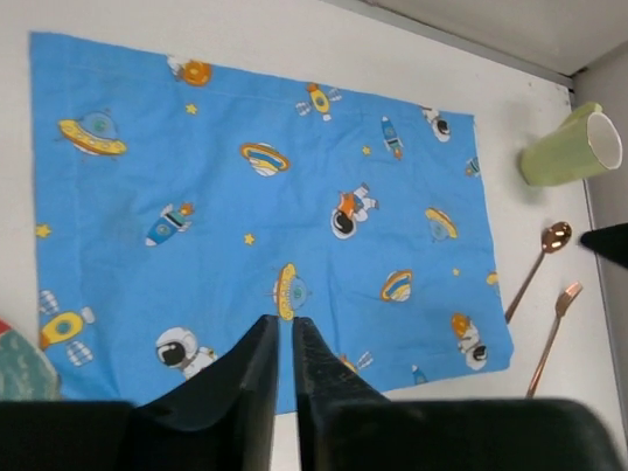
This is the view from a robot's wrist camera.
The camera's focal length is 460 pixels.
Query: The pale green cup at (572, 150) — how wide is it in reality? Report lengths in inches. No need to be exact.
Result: 3 in
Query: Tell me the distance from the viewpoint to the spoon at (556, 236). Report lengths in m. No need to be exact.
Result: 0.69 m
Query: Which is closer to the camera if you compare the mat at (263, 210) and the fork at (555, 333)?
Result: the mat
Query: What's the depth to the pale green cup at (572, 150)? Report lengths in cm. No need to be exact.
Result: 62 cm
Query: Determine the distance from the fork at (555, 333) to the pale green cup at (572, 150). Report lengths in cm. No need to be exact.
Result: 26 cm
